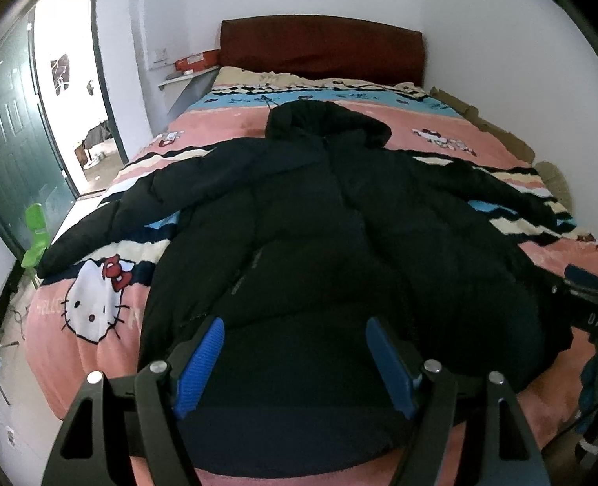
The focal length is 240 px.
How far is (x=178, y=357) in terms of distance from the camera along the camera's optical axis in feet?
0.241

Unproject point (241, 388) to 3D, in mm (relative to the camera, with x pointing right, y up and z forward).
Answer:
(-39, -100, 142)

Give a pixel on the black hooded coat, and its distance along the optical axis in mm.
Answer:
[338, 244], 253 mm

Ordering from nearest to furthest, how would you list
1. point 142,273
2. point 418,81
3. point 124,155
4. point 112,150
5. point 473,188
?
1. point 142,273
2. point 473,188
3. point 124,155
4. point 418,81
5. point 112,150

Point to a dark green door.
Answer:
(13, 146)

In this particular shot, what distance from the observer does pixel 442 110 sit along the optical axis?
1046 mm

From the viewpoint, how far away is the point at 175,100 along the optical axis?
3.914 feet

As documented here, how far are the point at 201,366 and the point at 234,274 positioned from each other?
17.2cm

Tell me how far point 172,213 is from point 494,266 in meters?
0.483

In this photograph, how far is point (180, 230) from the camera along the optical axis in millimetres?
335

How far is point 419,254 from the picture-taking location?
0.816 ft

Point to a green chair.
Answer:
[36, 240]

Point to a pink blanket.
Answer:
[83,342]

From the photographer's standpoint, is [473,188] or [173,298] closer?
[173,298]

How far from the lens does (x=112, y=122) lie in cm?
100.6

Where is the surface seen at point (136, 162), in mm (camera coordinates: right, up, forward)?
(-484, 248, 576)

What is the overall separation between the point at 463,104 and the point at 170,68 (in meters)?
1.840

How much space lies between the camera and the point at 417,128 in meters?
0.827

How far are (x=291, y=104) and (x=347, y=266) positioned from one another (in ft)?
1.813

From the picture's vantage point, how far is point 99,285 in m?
0.256

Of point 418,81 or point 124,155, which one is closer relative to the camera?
point 124,155
